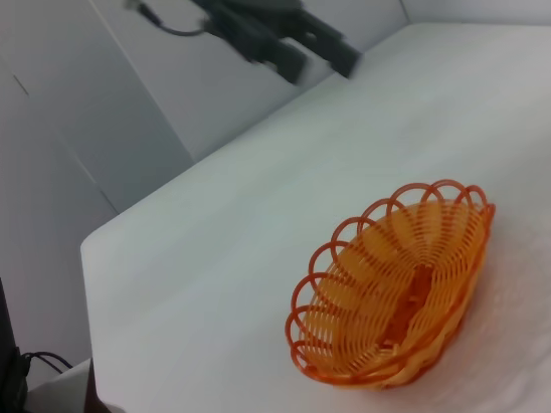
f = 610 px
Input: Tell me the distance from the viewpoint to the surface at 84,357. Measure in mm. Return JSON.
Output: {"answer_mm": 1331}
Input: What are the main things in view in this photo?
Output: Orange basket, white table, dark gripper, grey wall
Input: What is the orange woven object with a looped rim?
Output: Basket
Input: Depth of the surface at 248,170 minus depth of the basket at 399,284 (mm)? Return JSON.
Output: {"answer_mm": 357}
Input: How far does the camera sit from the surface at 445,269 (mm)? Return JSON.
Output: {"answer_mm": 427}
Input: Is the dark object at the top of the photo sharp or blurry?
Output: Blurry
